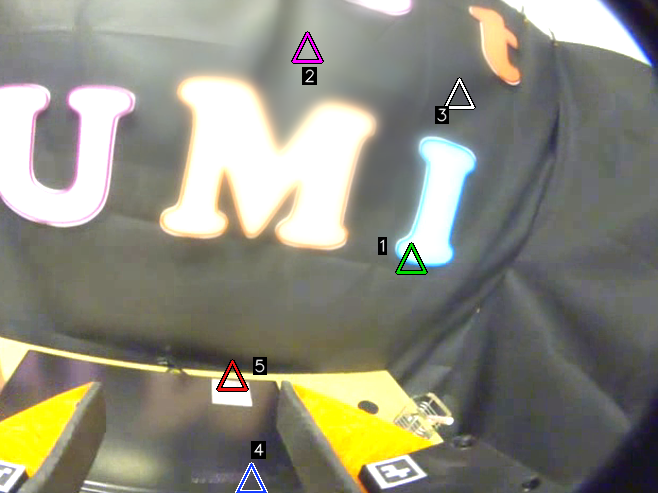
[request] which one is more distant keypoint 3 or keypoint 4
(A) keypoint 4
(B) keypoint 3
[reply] B
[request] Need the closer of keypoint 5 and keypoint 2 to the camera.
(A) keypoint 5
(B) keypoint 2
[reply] B
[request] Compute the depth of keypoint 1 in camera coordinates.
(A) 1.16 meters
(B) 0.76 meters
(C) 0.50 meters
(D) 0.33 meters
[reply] B
